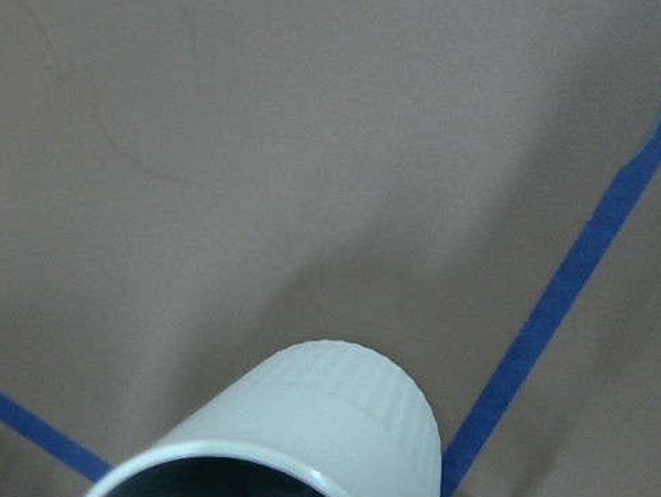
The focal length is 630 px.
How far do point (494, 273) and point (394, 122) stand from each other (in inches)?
2.39

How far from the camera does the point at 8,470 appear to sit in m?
0.26

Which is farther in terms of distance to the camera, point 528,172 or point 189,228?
point 189,228

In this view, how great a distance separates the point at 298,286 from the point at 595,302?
0.10 meters

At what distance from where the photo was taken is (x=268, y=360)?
21.6cm

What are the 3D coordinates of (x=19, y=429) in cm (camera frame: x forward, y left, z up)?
(25.5, 11.9, -6.9)

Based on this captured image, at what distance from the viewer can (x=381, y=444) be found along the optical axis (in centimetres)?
17.0

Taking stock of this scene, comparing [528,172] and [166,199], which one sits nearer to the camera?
[528,172]

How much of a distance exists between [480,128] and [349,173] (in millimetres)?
47

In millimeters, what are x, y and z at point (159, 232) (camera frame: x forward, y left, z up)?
(233, 61, 6)

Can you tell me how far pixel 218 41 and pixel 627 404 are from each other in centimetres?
18.4

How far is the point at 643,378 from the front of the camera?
0.664 ft

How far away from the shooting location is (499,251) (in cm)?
20.8

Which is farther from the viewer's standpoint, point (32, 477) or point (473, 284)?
point (32, 477)

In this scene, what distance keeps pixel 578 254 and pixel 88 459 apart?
7.68 inches

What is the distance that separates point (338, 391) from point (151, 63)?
0.13 metres

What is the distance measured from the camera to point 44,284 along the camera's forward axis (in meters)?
0.24

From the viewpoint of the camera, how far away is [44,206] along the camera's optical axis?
0.24 m

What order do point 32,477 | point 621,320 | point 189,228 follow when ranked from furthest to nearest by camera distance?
1. point 32,477
2. point 189,228
3. point 621,320

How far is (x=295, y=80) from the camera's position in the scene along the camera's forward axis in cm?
21.7

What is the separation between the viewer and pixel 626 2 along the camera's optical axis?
0.19m

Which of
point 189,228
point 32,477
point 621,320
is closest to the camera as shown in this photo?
point 621,320

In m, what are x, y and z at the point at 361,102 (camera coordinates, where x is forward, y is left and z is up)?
(0.213, -0.010, 0.049)
